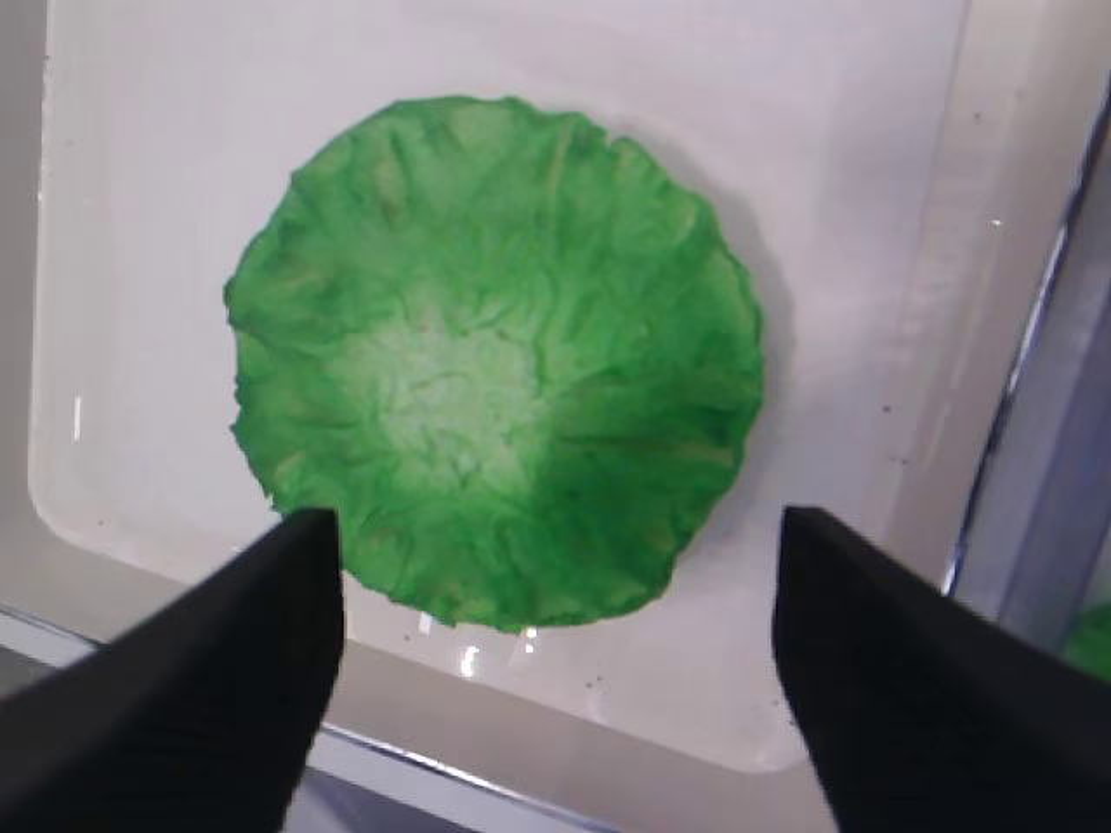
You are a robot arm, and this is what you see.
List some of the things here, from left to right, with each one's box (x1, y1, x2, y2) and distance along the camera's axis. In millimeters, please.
1. white plastic tray: [30, 0, 1099, 830]; 174 mm
2. green lettuce leaf: [226, 97, 762, 632]; 186 mm

